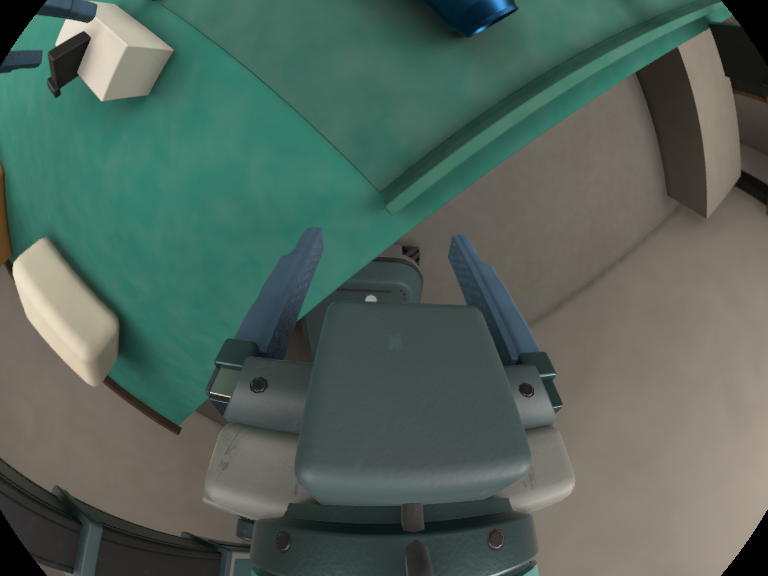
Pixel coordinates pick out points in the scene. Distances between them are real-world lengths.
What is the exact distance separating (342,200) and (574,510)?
1.283 metres

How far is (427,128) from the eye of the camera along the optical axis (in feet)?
0.671

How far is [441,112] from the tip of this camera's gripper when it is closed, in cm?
13.7

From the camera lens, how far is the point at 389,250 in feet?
3.216

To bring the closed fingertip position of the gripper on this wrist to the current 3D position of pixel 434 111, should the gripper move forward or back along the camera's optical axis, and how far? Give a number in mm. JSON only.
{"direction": "forward", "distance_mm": 29}

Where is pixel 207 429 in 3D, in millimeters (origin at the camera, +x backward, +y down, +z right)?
(-2148, 1520, -1896)

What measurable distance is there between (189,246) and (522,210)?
1127mm

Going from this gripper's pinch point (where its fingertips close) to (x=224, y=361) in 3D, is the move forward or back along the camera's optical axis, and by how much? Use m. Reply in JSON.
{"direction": "back", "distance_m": 0.097}

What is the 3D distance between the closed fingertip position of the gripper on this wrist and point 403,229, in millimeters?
105

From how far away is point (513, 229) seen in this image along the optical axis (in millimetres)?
1040

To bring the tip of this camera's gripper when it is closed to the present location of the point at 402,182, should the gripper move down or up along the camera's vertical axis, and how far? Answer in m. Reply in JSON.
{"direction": "up", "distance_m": 0.070}

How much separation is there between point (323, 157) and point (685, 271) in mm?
1660

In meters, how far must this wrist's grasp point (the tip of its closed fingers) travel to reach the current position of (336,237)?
0.118

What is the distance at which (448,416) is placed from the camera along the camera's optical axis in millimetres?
32

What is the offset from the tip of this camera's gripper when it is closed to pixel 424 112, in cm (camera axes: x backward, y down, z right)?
(-3.0, -12.3, 3.3)

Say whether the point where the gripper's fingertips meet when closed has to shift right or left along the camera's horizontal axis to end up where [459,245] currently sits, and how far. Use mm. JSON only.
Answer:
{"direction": "right", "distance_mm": 42}

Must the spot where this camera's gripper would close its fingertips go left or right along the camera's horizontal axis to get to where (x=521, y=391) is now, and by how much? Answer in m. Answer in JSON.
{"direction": "right", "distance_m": 0.033}

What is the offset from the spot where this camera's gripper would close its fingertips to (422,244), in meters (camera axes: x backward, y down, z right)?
(-0.924, -0.151, 0.158)

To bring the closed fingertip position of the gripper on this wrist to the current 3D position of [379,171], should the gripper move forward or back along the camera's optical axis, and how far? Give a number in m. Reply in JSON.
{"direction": "forward", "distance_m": 0.063}

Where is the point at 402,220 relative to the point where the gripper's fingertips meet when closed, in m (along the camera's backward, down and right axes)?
(-0.093, -0.038, 0.016)
